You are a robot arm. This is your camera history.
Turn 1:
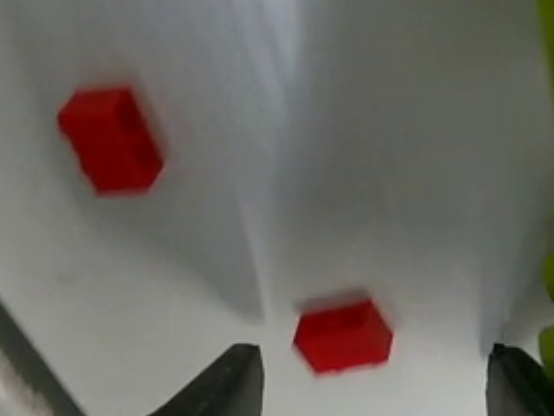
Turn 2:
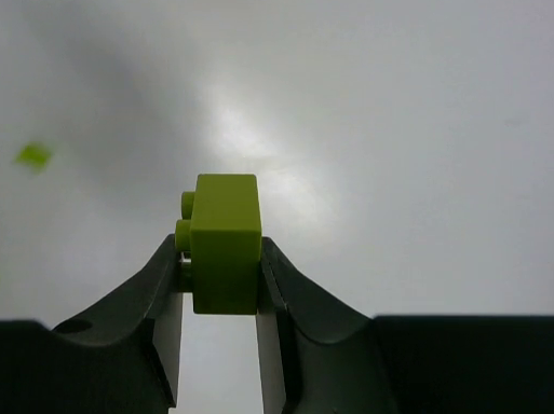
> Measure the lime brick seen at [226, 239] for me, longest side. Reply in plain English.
I make the lime brick seen at [226, 239] about 4.5 centimetres.
